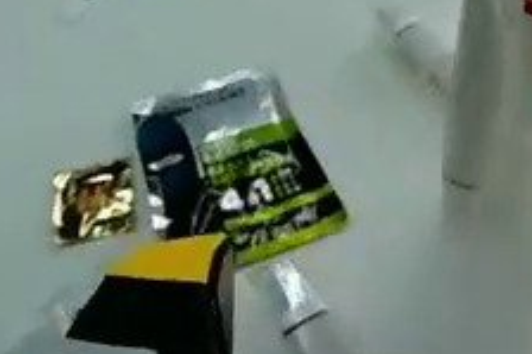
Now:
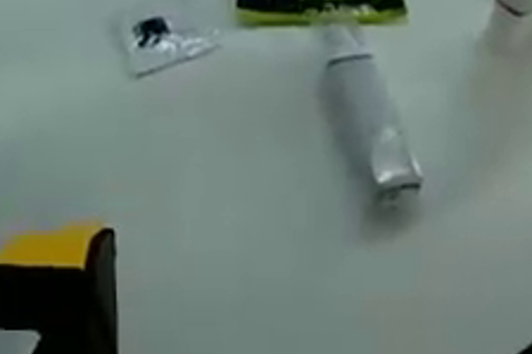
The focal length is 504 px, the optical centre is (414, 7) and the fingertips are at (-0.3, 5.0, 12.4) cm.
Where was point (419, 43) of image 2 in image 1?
[372, 253]
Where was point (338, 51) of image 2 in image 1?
[288, 312]
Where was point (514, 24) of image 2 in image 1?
[470, 196]
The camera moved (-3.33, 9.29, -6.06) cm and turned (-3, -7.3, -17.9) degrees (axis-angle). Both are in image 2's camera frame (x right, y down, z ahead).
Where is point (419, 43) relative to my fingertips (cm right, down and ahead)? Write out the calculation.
In image 1: (372, 253)
Lens distortion: too large to triangulate
Estimated depth ≈ 33.9 cm
Right of the camera = (x - centre x) * depth / focal length = (419 - 414) * 33.9 / 504 = 0.3 cm
Down from the camera = (y - centre y) * depth / focal length = (43 - 7) * 33.9 / 504 = 2.4 cm
From the fingertips = (right, down, depth) - fingertips = (0.3, 2.4, 33.9) - (-0.3, 5.0, 12.4) = (0.6, -2.6, 21.5) cm
Between the fingers? no
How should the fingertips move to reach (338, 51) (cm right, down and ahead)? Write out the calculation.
In image 1: (288, 312)
Lens distortion: too large to triangulate
Estimated depth ≈ 29.0 cm
Right of the camera = (x - centre x) * depth / focal length = (338 - 414) * 29.0 / 504 = -4.4 cm
Down from the camera = (y - centre y) * depth / focal length = (51 - 7) * 29.0 / 504 = 2.5 cm
From the fingertips = (right, down, depth) - fingertips = (-4.4, 2.5, 29.0) - (-0.3, 5.0, 12.4) = (-4.1, -2.5, 16.6) cm
Between the fingers? no
